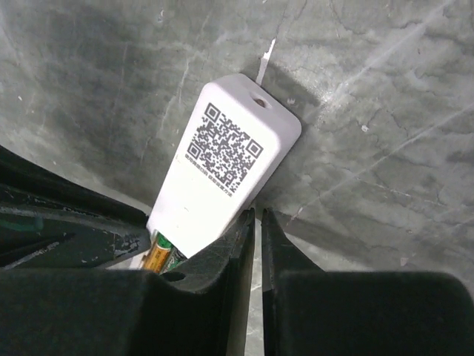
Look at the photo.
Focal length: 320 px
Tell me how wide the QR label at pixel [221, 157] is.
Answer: 2.5cm, roughly.
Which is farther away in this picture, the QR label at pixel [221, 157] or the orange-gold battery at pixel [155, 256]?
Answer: The orange-gold battery.
